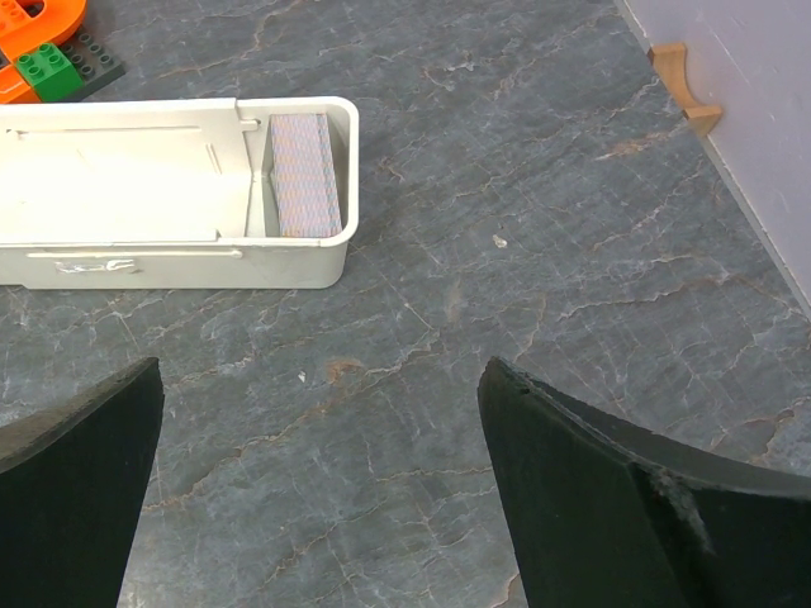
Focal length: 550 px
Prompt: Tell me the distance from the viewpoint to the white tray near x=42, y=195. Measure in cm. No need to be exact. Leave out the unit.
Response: 36

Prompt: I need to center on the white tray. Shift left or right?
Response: left

